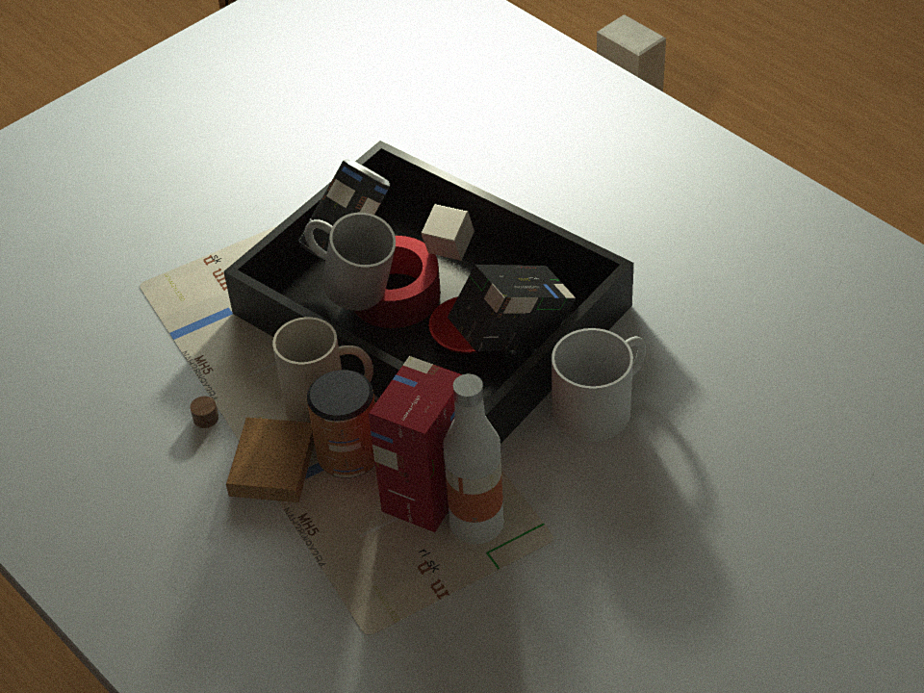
Check whether the distance from the camera to the box @ (271,460) is below 85 centimetres. -> no
What's the as-the-crow-flies distance from the box @ (271,460) to the spot at (592,280) in centimeters? No need to be exact. Say it as you would aloud. -> forty-seven centimetres
How far off is the spot at (138,583) from the spot at (597,376) in centimeters? No need to be exact. Say it as you would aloud. -> fifty-eight centimetres
Please tell me the depth of the mug @ (594,367) as seen from the camera. I need it in centimeters. No need to be exact. Say it as you would aloud. -> one hundred ninety-two centimetres
Pick the nearer of the spot at (318,196) and the spot at (138,583). -> the spot at (138,583)
Has the spot at (312,215) got more than 400 centimetres of space between it and the camera? -> no
